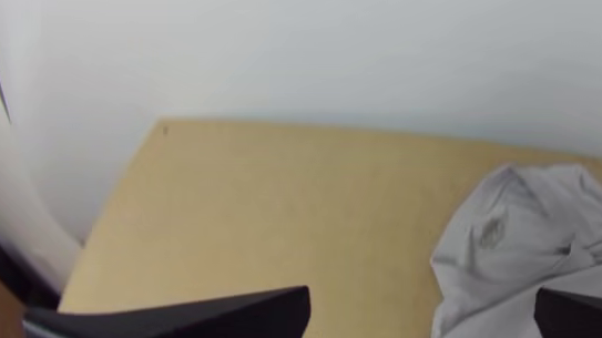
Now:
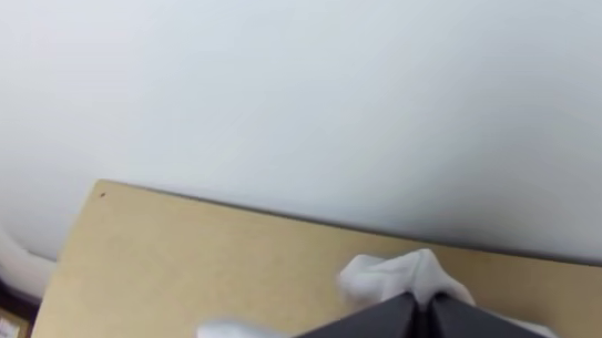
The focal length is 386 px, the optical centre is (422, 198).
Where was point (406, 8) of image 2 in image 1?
out of view
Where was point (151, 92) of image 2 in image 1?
out of view
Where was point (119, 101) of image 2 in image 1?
[185, 15]
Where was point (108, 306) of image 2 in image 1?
[166, 232]
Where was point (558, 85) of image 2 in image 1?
out of view
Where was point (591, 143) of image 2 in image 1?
out of view
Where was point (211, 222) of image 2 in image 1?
[291, 139]
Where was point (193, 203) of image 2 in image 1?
[269, 125]
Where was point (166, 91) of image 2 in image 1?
out of view
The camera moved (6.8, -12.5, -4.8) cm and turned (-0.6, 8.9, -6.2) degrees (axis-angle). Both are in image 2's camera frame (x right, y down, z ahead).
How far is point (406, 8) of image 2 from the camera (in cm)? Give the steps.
Same point in image 1: out of view, so can't triangulate
Depth by eye ~ 32.2 cm
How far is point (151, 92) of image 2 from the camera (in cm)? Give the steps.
Same point in image 1: out of view, so can't triangulate
Depth by eye ~ 34.1 cm
